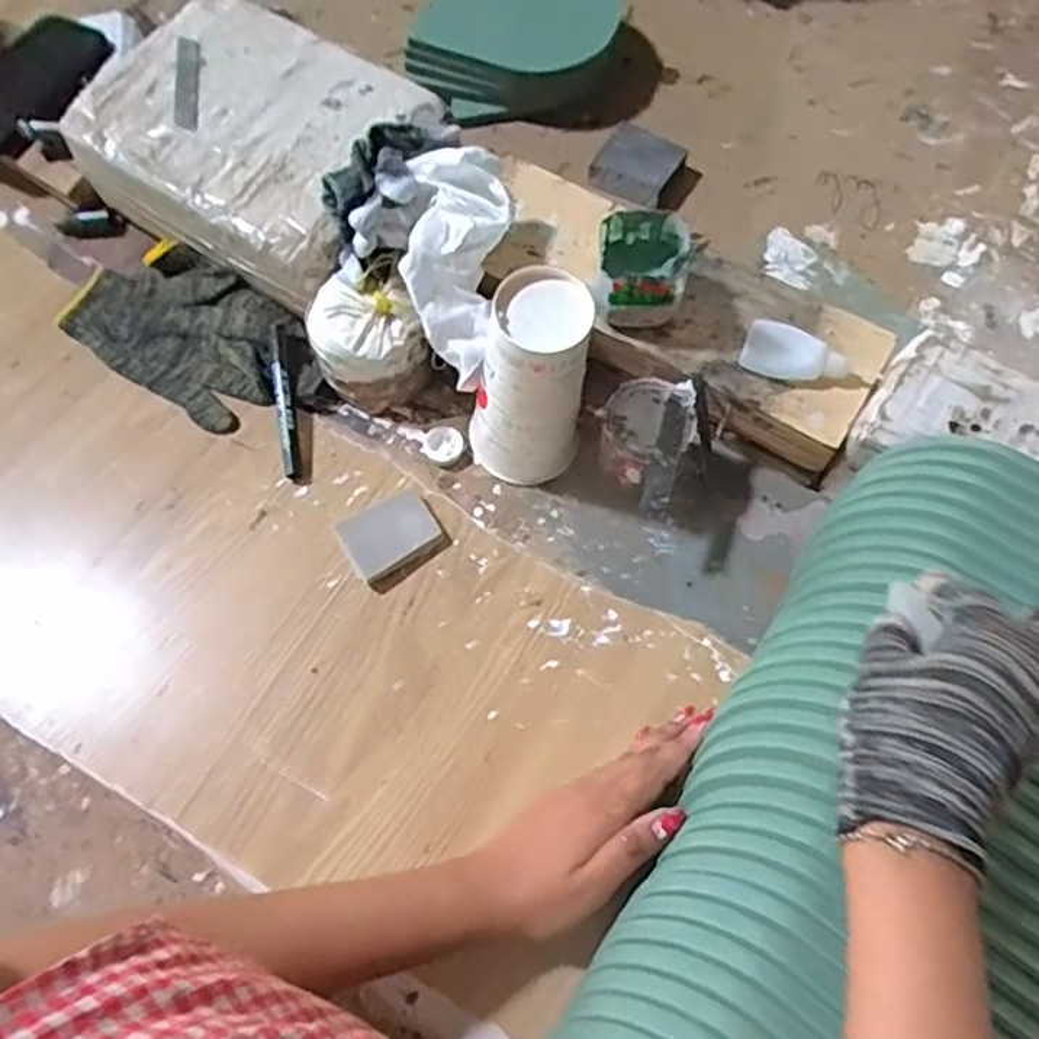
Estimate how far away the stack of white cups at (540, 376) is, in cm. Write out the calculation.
Edge pixels: (548, 265), (514, 485)
True size: about 15.4 cm
Size in the image = sqrt((548 - 514)^2 + (485 - 265)^2) = 223 px
Focal length: about 820 px
Distance = focal length * true size / size in the image = 820 * 15.4 / 223 = 56.6 cm
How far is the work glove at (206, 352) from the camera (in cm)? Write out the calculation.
Edge pixels: (95, 273), (273, 402)
True size: about 17.7 cm
Size in the image = sqrt((273 - 95)^2 + (402 - 273)^2) = 220 px
Distance = focal length * true size / size in the image = 820 * 17.7 / 220 = 66.0 cm
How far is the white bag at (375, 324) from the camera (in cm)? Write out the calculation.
Edge pixels: (347, 257), (407, 403)
True size: about 11.8 cm
Size in the image = sqrt((407 - 347)^2 + (403 - 257)^2) = 158 px
Distance = focal length * true size / size in the image = 820 * 11.8 / 158 = 61.2 cm
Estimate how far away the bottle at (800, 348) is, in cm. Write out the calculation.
Edge pixels: (744, 340), (848, 374)
True size: about 7.6 cm
Size in the image = sqrt((848 - 744)^2 + (374 - 340)^2) = 109 px
Distance = focal length * true size / size in the image = 820 * 7.6 / 109 = 57.2 cm
